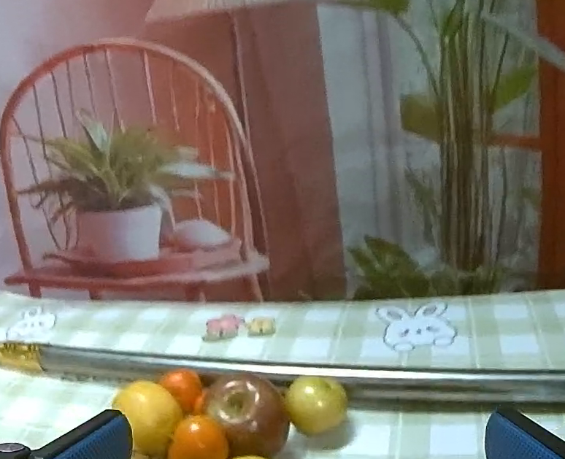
* **the point at <327, 341> camera distance:** 51.8 centimeters.
* **direct distance the long metal rod located at <480, 382>–the round yellow fruit located at <148, 416>:** 25.5 centimeters.
* **the round yellow fruit located at <148, 416> camera distance:** 38.2 centimeters.
